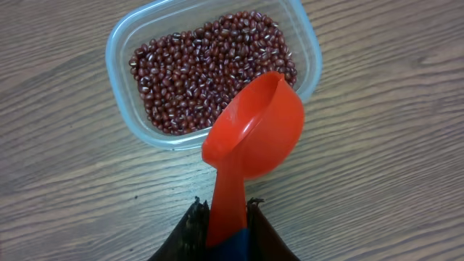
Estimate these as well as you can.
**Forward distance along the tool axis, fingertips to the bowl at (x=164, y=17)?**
0.138 m

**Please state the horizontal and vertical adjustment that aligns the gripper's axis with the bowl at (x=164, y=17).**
Left by 0.054 m, then up by 0.075 m

